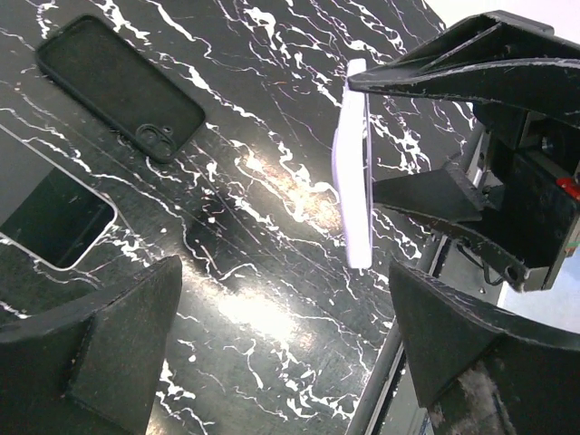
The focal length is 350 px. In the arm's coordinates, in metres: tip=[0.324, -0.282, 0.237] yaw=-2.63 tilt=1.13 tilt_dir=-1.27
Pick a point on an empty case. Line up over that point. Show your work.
Empty case: pixel (118, 86)
Spot straight below the gripper: (192, 284)
Error right in the image ~ -0.089 m
Error up in the image ~ 0.187 m
Image right, in the arm's axes = (cos(yaw), sin(yaw)) = (cos(-2.63), sin(-2.63)) = (-0.872, -0.490)
Image up, in the arm's axes = (-sin(yaw), cos(yaw)) = (0.490, -0.872)
Move = error right * image right + error up * image up = -0.089 * (-0.872, -0.490) + 0.187 * (0.490, -0.872) = (0.169, -0.119) m
New position = tip + move = (0.324, -0.282) + (0.169, -0.119) = (0.493, -0.401) m
Distance to move = sqrt(0.169**2 + (-0.119)**2) = 0.207 m
Lined up before the move (within 0.02 m)? 0.207 >= 0.02, so no
